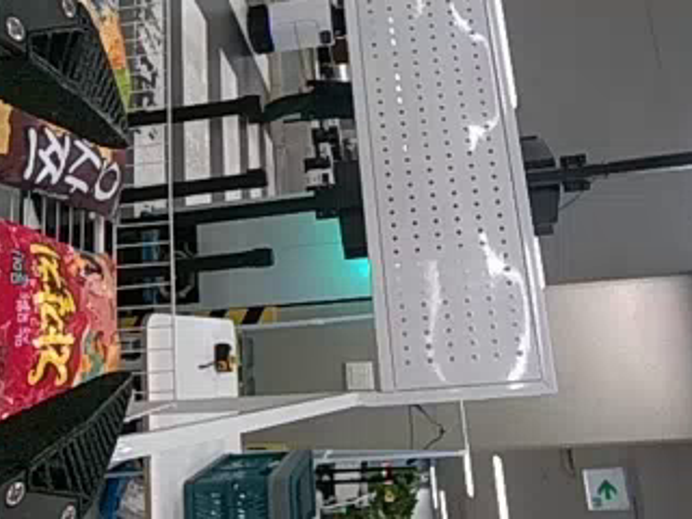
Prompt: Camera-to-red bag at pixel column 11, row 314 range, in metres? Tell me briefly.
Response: Roughly 0.36 metres.

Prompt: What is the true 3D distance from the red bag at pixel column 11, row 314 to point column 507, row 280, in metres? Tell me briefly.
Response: Straight line: 0.49 metres.

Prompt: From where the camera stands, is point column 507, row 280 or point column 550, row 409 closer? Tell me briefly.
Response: Looks like point column 507, row 280.

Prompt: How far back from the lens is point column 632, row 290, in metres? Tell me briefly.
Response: 2.13 metres.

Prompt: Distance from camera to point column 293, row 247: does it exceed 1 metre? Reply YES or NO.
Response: YES

